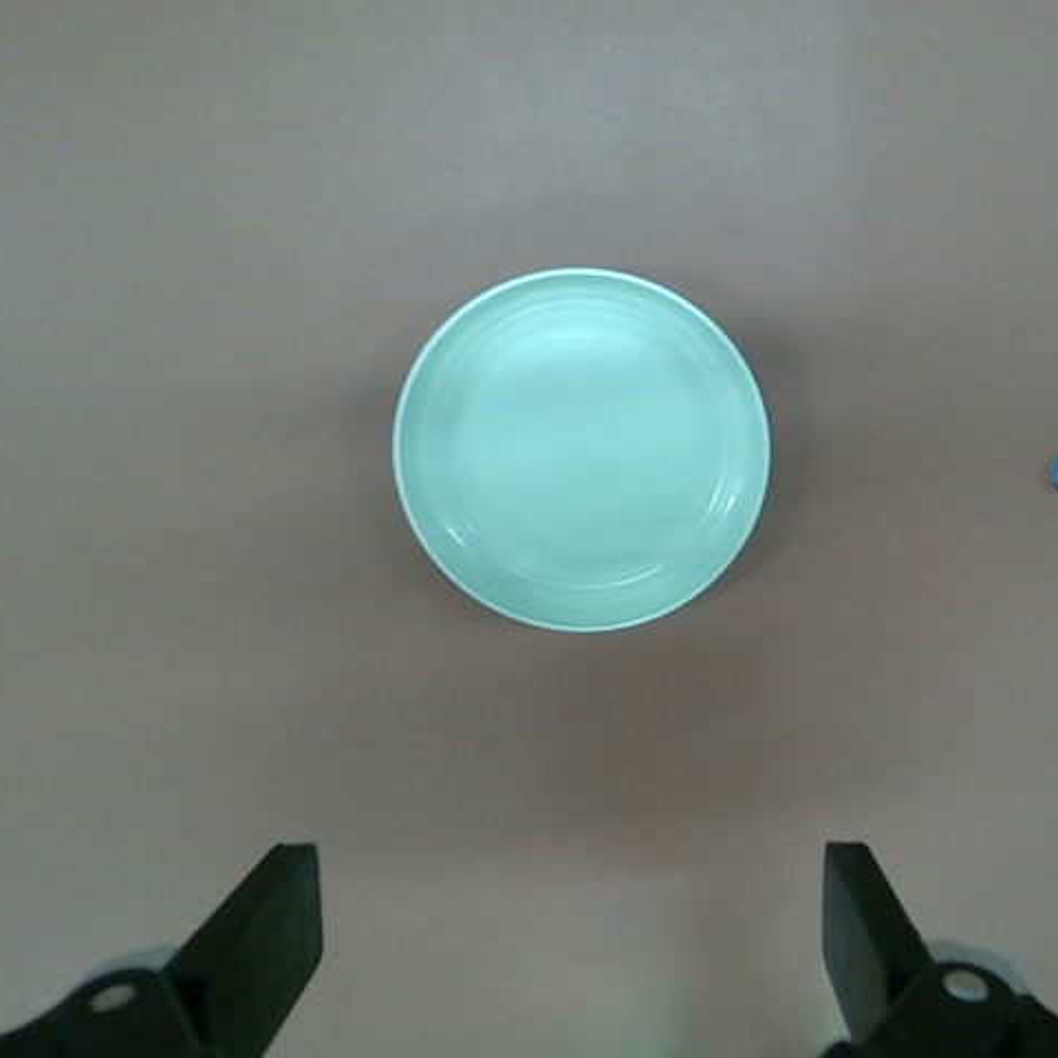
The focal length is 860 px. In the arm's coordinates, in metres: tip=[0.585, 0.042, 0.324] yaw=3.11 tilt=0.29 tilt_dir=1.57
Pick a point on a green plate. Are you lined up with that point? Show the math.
Green plate: pixel (580, 450)
Where the gripper would land: (601, 429)
Offset right in the image ≈ -0.012 m
Offset up in the image ≈ -0.011 m
Image right, in the arm's axes = (cos(yaw), sin(yaw)) = (cos(3.11), sin(3.11)) = (-1.000, 0.032)
Image up, in the arm's axes = (-sin(yaw), cos(yaw)) = (-0.032, -1.000)
Move = offset right * image right + offset up * image up = -0.012 * (-1.000, 0.032) + (-0.011) * (-0.032, -1.000) = (0.012, 0.011) m
New position = tip + move = (0.585, 0.042) + (0.012, 0.011) = (0.597, 0.053) m
Distance to move = sqrt(0.012^2 + 0.011^2) = 0.016 m
Lined up (within 0.02 m)? 0.016 < 0.02, so yes
